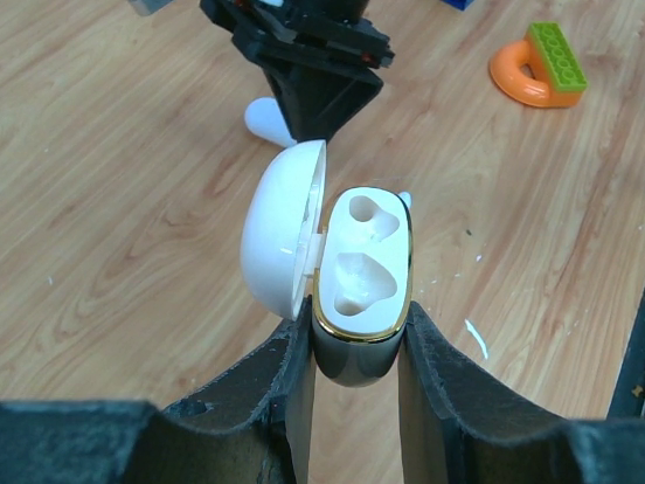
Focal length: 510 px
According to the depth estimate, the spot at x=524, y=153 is 47.8 cm from the camera.
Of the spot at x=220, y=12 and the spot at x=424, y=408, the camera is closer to the spot at x=424, y=408.
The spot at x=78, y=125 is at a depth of 46.5 cm.
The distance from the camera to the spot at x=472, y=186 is 45.6 cm.
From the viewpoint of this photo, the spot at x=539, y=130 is 49.5 cm away.
